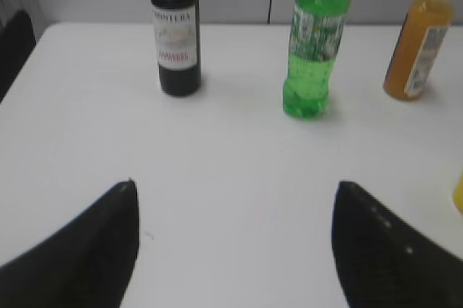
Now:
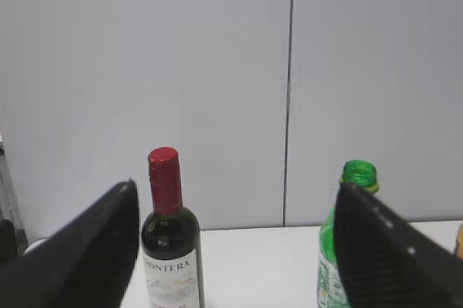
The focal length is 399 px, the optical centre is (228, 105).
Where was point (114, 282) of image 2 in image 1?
on the gripper
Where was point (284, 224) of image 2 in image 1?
[269, 21]
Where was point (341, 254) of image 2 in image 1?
on the gripper
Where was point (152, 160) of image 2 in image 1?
out of view
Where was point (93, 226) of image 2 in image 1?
on the gripper
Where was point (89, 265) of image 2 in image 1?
on the gripper
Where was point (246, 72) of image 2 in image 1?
out of view
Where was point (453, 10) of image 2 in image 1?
out of view
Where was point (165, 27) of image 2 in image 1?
out of view
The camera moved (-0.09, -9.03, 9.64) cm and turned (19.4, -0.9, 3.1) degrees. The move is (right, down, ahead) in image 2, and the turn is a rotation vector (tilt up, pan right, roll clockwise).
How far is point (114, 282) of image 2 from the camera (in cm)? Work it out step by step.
In image 1: it moves with the camera, so can't triangulate
Depth by eye ≈ 10.0 cm
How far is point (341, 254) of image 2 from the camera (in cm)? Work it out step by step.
In image 1: it moves with the camera, so can't triangulate
Depth by eye ≈ 11.2 cm
